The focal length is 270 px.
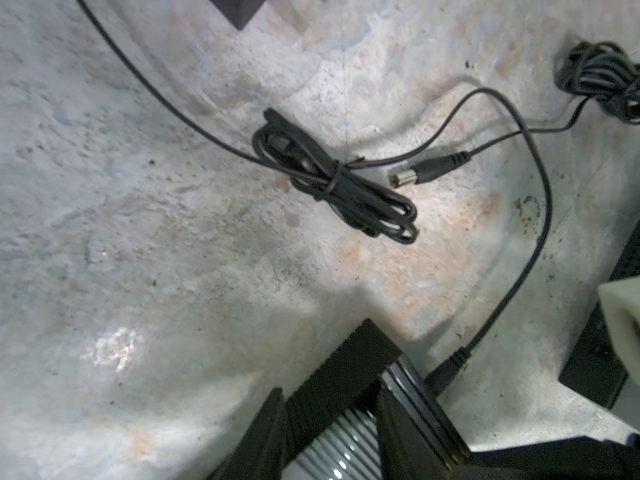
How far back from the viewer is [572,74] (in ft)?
0.412

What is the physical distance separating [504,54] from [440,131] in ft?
0.156

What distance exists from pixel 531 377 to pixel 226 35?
226mm

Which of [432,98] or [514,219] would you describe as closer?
[432,98]

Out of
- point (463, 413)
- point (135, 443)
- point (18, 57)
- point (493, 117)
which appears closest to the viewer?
point (18, 57)

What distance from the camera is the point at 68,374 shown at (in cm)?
8.8

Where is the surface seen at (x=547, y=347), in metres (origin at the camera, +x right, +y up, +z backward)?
(0.141, -0.062, -0.162)

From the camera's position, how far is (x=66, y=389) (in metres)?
0.088

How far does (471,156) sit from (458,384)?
11.1 centimetres

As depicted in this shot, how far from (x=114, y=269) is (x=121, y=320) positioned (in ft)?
0.053

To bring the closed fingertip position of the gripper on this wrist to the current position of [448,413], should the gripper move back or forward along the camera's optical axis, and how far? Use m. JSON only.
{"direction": "forward", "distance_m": 0.050}

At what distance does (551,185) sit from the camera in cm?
14.4

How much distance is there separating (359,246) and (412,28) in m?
0.084

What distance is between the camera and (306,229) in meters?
0.105

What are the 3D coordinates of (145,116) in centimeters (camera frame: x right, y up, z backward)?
(-5.4, 3.6, -8.5)

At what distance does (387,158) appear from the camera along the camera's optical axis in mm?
111

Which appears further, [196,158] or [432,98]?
[432,98]

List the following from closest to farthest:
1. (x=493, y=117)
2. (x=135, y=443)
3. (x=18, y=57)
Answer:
(x=18, y=57) < (x=135, y=443) < (x=493, y=117)

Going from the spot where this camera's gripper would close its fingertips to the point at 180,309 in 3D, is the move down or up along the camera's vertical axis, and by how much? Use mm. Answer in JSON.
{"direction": "up", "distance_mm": 30}

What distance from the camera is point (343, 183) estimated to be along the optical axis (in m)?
0.092

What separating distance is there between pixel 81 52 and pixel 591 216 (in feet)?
0.810

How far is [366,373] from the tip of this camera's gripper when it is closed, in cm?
1.8

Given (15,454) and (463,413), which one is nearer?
(15,454)

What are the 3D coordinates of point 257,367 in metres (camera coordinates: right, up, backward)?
(-0.025, -0.047, -0.106)

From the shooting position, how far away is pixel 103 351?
0.090 metres

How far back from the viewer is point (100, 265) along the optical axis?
8.7 centimetres

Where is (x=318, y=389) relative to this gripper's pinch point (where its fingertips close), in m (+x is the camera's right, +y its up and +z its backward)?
(-0.002, -0.001, -0.011)
